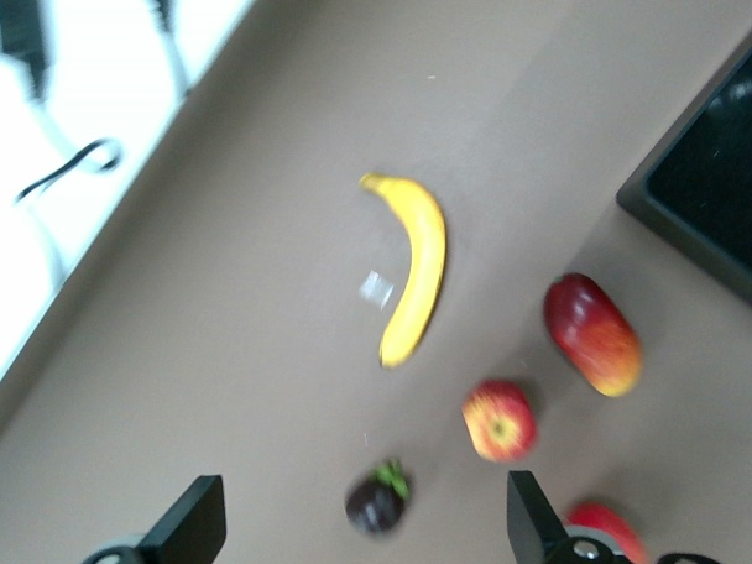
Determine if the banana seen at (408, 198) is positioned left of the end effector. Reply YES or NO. NO.
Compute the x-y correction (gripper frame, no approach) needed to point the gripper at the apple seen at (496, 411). You'd move 99 millimeters right and 62 millimeters down.
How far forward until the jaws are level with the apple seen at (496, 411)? That'd be 273 millimeters.
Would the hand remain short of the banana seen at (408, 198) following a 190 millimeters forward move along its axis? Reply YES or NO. YES.
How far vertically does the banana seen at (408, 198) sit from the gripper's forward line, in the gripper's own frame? Nudge it 135 millimeters up.
